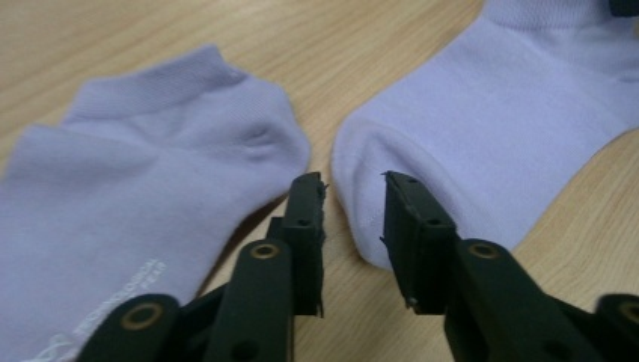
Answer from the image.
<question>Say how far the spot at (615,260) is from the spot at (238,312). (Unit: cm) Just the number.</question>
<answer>15.1</answer>
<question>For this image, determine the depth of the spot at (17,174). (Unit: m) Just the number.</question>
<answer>0.113</answer>
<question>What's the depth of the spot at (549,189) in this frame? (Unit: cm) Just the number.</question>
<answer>13.8</answer>
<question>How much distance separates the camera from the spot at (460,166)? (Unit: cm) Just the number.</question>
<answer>13.9</answer>
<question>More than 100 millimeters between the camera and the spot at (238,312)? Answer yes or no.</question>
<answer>No.</answer>
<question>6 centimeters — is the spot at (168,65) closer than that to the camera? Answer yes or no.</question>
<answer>No.</answer>
